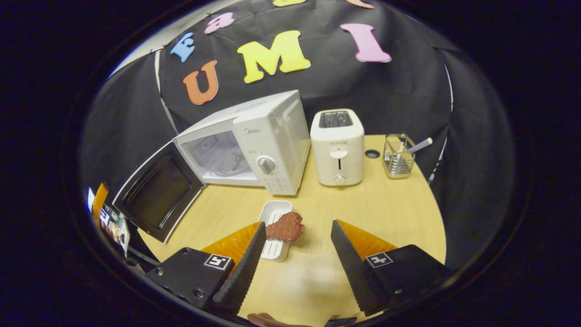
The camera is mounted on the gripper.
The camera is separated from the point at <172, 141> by 39 centimetres.
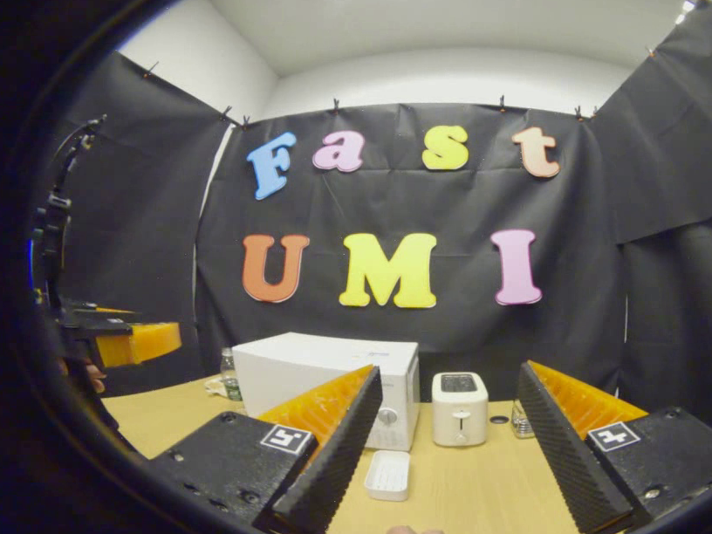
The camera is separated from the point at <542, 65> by 102 centimetres.
